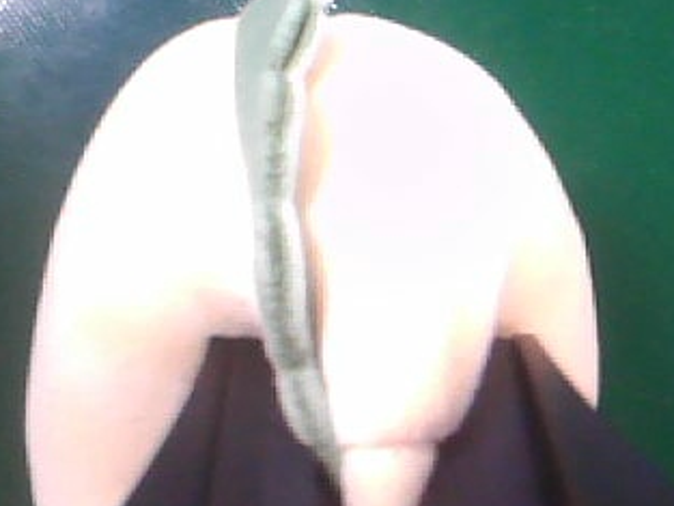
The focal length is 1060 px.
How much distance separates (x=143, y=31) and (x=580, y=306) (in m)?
0.10

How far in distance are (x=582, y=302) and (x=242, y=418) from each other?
0.06 m

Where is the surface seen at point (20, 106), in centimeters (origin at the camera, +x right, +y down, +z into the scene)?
(-5.6, -2.6, 18.8)

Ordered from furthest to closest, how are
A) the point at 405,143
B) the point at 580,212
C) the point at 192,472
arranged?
the point at 580,212
the point at 405,143
the point at 192,472

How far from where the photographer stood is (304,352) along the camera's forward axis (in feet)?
0.32

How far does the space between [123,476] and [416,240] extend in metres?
0.05

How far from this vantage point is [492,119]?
0.387 ft

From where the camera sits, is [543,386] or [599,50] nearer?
[543,386]

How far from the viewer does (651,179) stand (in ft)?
0.59

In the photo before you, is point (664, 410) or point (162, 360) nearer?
point (162, 360)

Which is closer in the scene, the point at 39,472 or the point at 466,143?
the point at 466,143

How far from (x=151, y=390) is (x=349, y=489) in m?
0.04

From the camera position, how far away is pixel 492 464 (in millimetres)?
93

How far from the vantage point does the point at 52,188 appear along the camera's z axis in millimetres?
187

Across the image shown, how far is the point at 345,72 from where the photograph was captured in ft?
0.37

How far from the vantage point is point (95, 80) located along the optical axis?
18.8 centimetres

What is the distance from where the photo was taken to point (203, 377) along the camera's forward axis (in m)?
0.10

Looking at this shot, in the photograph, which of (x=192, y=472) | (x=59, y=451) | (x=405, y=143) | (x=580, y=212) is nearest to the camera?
(x=192, y=472)

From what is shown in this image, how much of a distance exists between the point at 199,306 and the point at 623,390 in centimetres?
9.9

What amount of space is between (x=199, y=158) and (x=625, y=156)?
91mm

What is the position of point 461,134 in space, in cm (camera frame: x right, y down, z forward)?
(1.4, -1.3, 11.4)

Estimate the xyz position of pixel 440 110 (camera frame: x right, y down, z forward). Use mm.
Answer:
(11, -15, 114)

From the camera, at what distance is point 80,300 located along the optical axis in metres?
0.13
